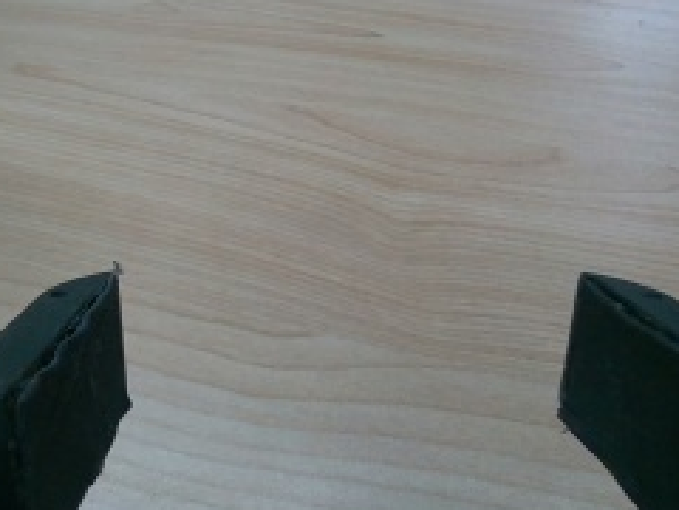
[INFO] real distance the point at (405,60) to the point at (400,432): 15.9 cm
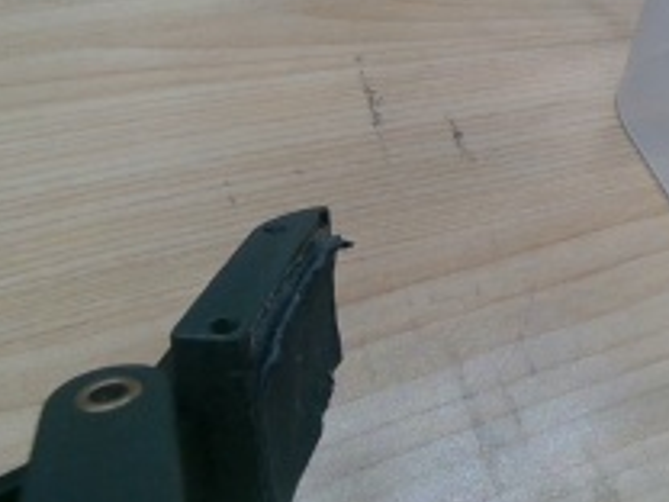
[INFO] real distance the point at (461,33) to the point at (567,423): 12.7 cm
